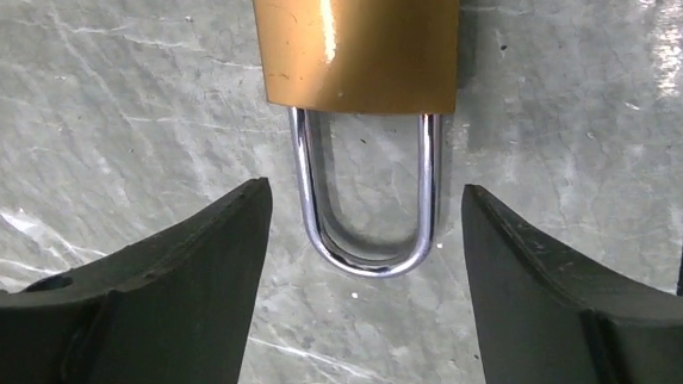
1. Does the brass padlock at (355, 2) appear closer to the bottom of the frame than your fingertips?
no
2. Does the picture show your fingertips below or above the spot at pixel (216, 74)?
below
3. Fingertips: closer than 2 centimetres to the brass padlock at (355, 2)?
no
